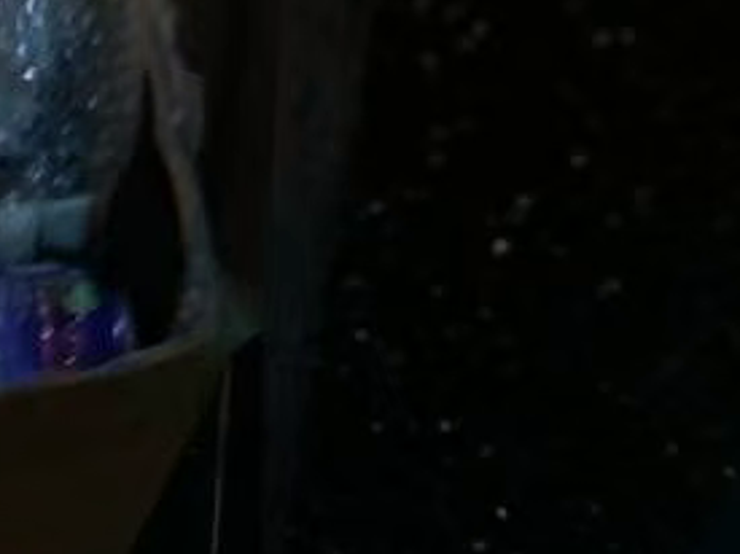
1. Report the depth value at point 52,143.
40 cm.
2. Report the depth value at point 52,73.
41 cm.
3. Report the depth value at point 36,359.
34 cm.
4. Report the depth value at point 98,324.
36 cm.
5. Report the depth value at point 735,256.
5 cm.
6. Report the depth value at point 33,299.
36 cm.
